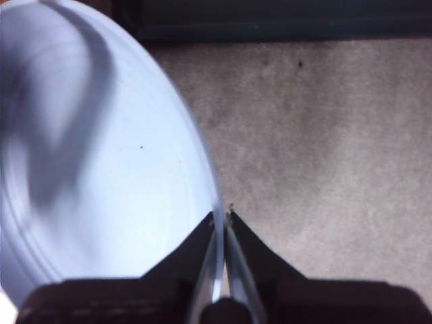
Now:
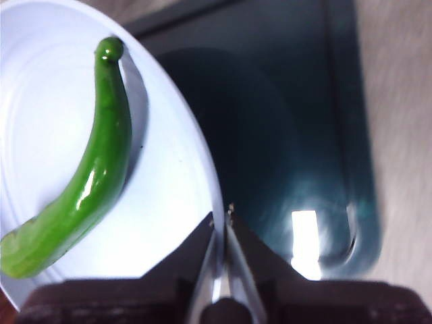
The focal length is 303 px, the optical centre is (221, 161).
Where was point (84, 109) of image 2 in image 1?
out of view
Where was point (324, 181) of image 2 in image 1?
out of view
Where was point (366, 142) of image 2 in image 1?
out of view
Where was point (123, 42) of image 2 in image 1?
out of view
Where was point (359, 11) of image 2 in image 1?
out of view
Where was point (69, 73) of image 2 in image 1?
out of view
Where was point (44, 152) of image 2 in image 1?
out of view
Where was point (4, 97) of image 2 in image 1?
out of view
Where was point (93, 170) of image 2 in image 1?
out of view
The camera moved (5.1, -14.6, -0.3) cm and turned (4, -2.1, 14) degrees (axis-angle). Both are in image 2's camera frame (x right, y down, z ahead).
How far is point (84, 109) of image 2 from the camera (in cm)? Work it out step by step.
Match in image 1: out of view, so can't triangulate
Depth ≈ 16.9 cm
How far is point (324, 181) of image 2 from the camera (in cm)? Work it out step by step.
Match in image 1: out of view, so can't triangulate
Depth ≈ 16.4 cm
